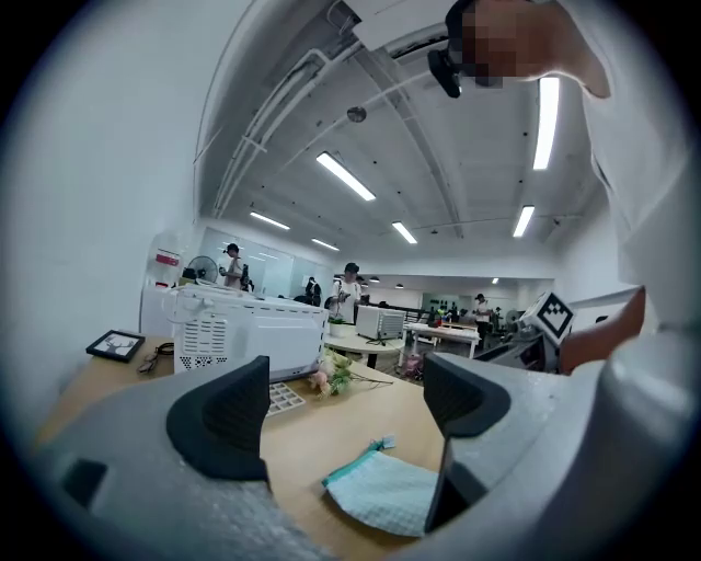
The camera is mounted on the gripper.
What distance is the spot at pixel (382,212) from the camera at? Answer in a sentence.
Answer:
It's 4.54 m away.
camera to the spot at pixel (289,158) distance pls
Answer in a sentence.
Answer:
The depth is 2.95 m.
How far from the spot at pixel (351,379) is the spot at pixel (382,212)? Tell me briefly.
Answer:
Straight line: 4.68 m.
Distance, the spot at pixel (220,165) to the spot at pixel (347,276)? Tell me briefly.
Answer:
Around 3.66 m.
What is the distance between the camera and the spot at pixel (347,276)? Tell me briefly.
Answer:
Close to 2.31 m.
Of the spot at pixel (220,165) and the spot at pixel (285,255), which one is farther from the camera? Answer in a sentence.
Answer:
It would be the spot at pixel (285,255).
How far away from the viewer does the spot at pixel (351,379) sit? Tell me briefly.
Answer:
Roughly 0.50 m.
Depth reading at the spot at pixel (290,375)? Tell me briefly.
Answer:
Roughly 0.47 m from the viewpoint.
